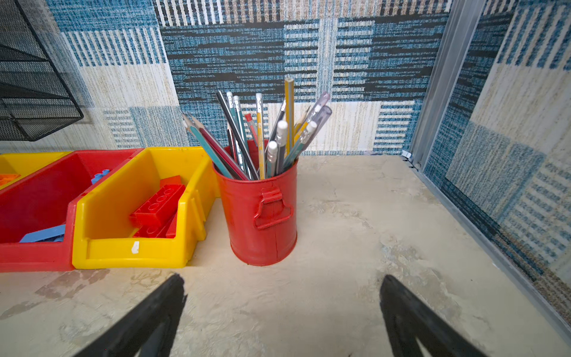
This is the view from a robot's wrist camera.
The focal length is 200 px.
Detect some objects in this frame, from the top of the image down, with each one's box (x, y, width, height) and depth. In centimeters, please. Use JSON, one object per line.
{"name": "pen", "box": [216, 90, 43, 89], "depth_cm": 22.3}
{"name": "pen", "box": [233, 95, 21, 83], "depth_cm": 22.1}
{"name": "pen", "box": [302, 106, 30, 45], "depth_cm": 17.1}
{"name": "pen", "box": [190, 115, 60, 66], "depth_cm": 21.2}
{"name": "pen", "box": [275, 120, 13, 56], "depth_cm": 17.7}
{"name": "pen", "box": [283, 121, 34, 49], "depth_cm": 17.8}
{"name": "red plastic bin", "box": [215, 140, 82, 126], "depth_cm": 20.2}
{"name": "pen", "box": [266, 141, 12, 37], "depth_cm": 17.7}
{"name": "yellow plastic bin", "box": [72, 148, 147, 121], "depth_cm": 23.9}
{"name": "red toy brick", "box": [130, 184, 56, 43], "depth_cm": 25.0}

